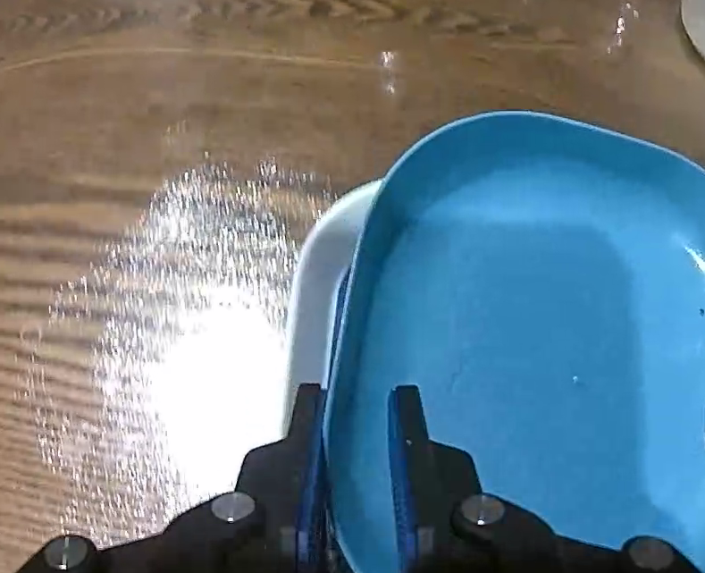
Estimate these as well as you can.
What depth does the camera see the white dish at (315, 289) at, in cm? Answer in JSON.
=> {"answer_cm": 14.9}
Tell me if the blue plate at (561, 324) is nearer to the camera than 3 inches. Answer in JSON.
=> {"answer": false}
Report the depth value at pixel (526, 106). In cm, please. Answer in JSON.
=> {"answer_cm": 22.4}
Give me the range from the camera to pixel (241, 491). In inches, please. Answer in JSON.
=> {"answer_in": 3.4}
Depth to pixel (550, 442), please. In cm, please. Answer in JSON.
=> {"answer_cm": 12.8}
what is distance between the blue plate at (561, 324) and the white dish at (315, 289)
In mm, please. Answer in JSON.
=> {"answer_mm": 68}
